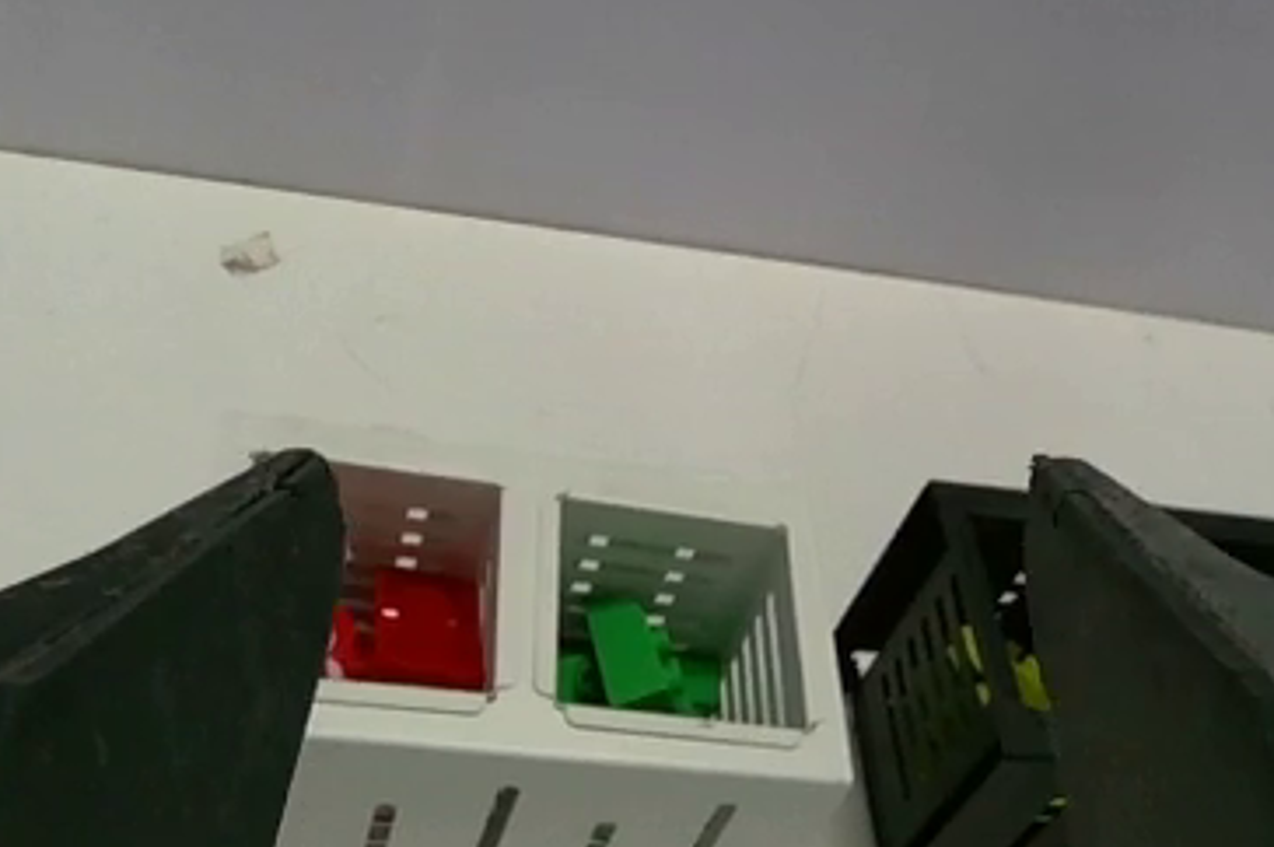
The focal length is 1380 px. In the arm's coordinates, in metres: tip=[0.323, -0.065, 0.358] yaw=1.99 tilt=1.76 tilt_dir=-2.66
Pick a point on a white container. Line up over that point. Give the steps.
White container: pixel (509, 810)
Spot straight below the gripper: below the picture
Error right in the picture ~ 0.020 m
Error up in the picture ~ 0.105 m
Picture right, in the arm's axes = (cos(yaw), sin(yaw)) = (cos(1.99), sin(1.99)) = (-0.407, 0.913)
Picture up, in the arm's axes = (-sin(yaw), cos(yaw)) = (-0.913, -0.407)
Move = error right * picture right + error up * picture up = 0.020 * (-0.407, 0.913) + 0.105 * (-0.913, -0.407) = (-0.104, -0.024) m
Goal = tip + move = (0.323, -0.065) + (-0.104, -0.024) = (0.219, -0.089) m
Length of the move = sqrt((-0.104)**2 + (-0.024)**2) = 0.107 m
Lined up before moving (within 0.02 m)? 0.107 >= 0.02, so no
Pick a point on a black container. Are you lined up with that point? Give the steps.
Black container: pixel (957, 754)
Spot straight below the gripper: below the picture
Error right in the picture ~ 0.162 m
Error up in the picture ~ 0.151 m
Picture right, in the arm's axes = (cos(yaw), sin(yaw)) = (cos(1.99), sin(1.99)) = (-0.407, 0.913)
Picture up, in the arm's axes = (-sin(yaw), cos(yaw)) = (-0.913, -0.407)
Move = error right * picture right + error up * picture up = 0.162 * (-0.407, 0.913) + 0.151 * (-0.913, -0.407) = (-0.204, 0.086) m
Goal = tip + move = (0.323, -0.065) + (-0.204, 0.086) = (0.119, 0.021) m
Length of the move = sqrt((-0.204)**2 + 0.086**2) = 0.221 m
Lined up (within 0.02 m)? 0.221 >= 0.02, so no
